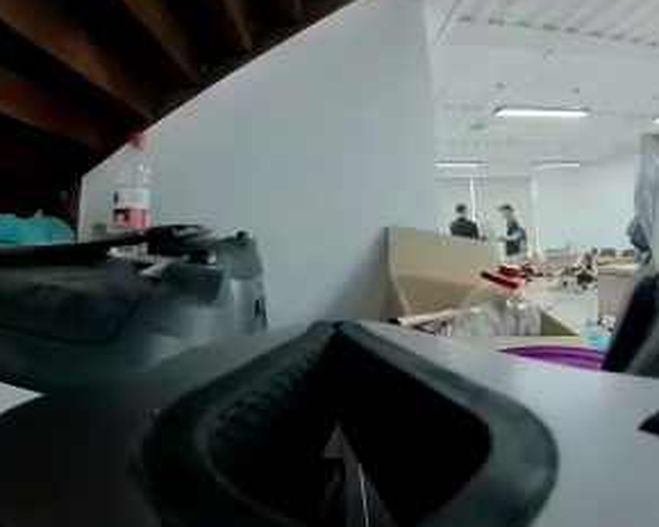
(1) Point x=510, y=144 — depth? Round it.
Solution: 4.4 meters
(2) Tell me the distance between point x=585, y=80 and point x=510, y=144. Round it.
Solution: 1.7 meters
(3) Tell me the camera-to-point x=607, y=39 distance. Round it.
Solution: 2.0 meters
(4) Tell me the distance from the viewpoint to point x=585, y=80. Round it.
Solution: 2.8 meters
